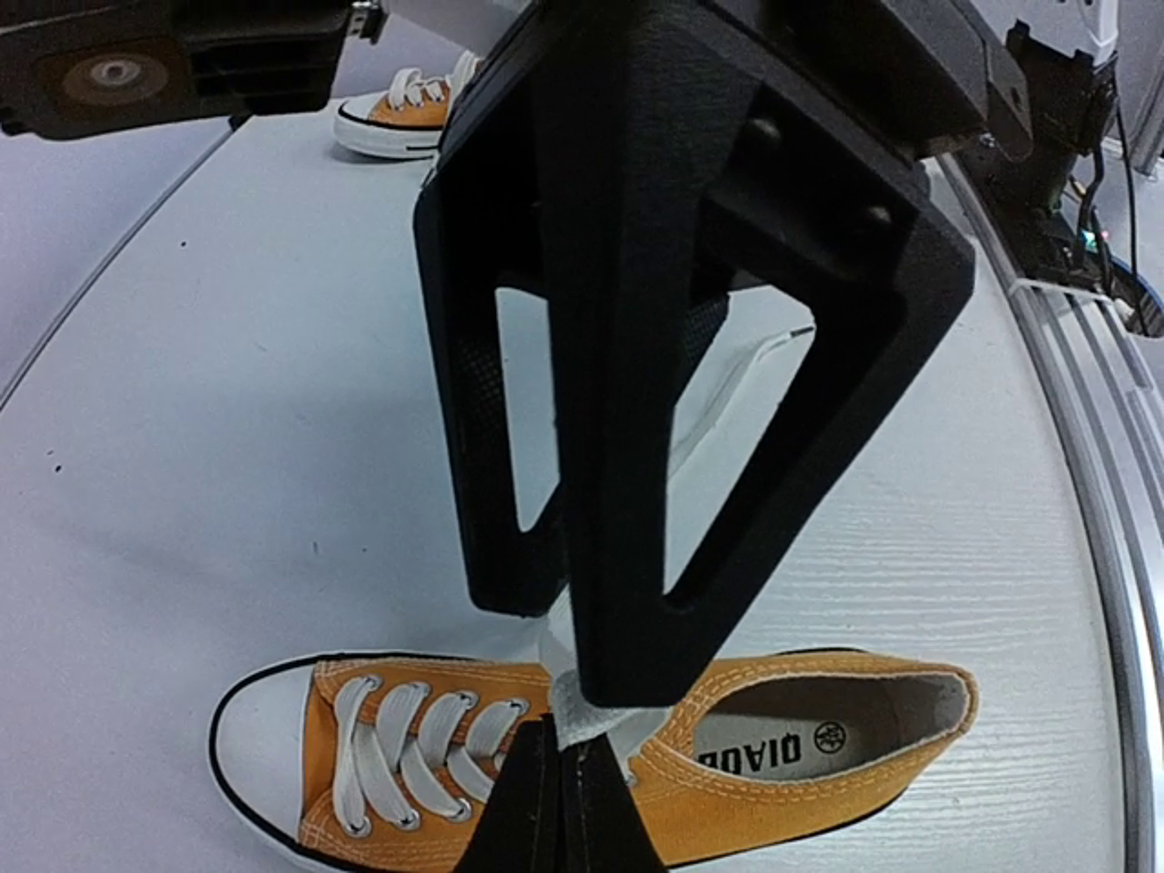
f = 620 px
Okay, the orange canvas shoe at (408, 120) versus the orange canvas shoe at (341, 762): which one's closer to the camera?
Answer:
The orange canvas shoe at (341, 762)
